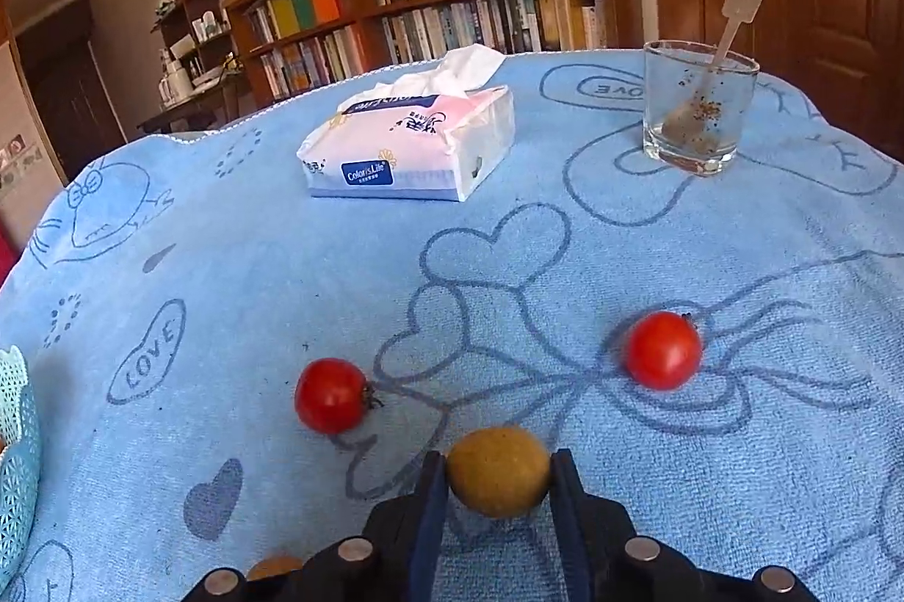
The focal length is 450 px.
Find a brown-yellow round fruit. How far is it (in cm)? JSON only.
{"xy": [500, 468], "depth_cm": 11.1}
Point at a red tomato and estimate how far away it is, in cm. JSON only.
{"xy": [663, 352], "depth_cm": 14.6}
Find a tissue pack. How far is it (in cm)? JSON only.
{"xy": [398, 147], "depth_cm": 23.7}
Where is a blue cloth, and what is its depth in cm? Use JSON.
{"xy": [879, 429], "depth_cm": 12.3}
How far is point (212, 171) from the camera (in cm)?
38.2
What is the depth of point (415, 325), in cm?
19.5
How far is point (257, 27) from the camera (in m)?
1.393
